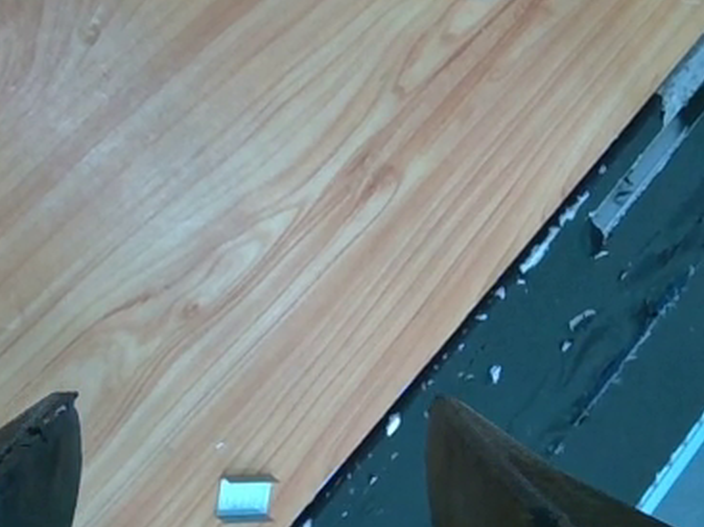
Prompt: Is the surface at x=353, y=227 nearer to the point the photo was taken from than the surface at x=490, y=435?
Response: no

Prompt: How distant is the surface at x=689, y=160 from the surface at x=490, y=435?
Response: 24.5 cm

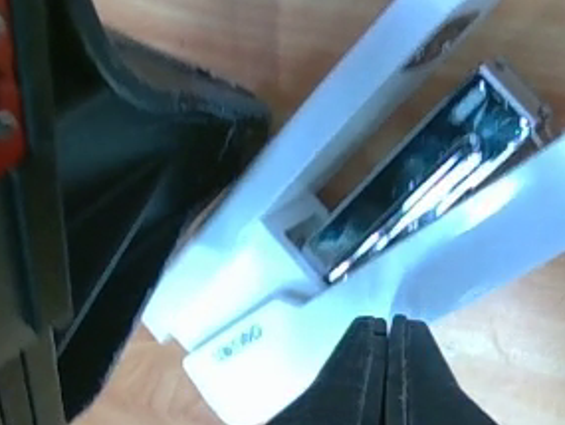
Prompt: Is the surface at x=330, y=273 nearer to the point the photo was taken from than the surface at x=480, y=414?
Response: no

Prompt: How distant is the surface at x=298, y=410 from the surface at x=175, y=191?
Response: 6.7 cm

